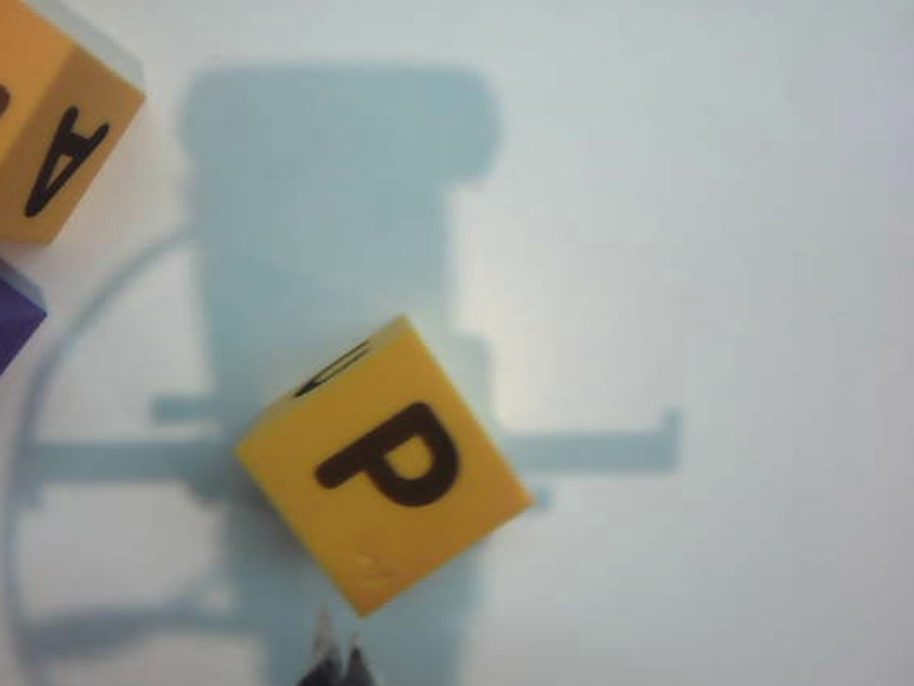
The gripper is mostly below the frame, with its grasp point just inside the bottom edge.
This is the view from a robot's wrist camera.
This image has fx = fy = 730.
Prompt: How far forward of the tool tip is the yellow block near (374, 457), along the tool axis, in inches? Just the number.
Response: 3

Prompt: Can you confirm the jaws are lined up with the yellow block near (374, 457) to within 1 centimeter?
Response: No.

